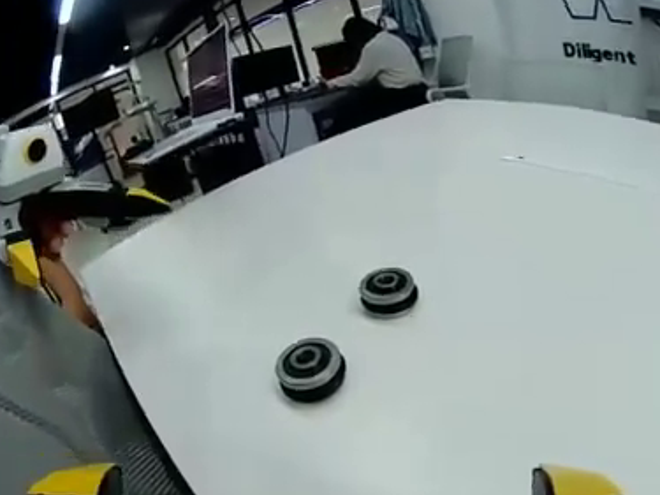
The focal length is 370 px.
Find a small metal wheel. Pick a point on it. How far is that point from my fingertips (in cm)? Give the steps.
Where the fingertips would meet: at (325, 467), depth ≈ 12.5 cm
Small metal wheel: at (310, 365), depth ≈ 22.5 cm
Ahead = object depth - fingertip depth = 22.5 - 12.5 = 10.0 cm
Right of the fingertips ≈ -0.7 cm
Down from the fingertips ≈ -2.0 cm
Straight-line distance = sqrt(ahead^2 + right^2 + down^2) = sqrt(10.0^2 + (-0.7)^2 + (-2.0)^2) = 10.2 cm
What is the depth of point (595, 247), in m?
0.273
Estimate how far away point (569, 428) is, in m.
0.158
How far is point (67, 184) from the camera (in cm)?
29.4
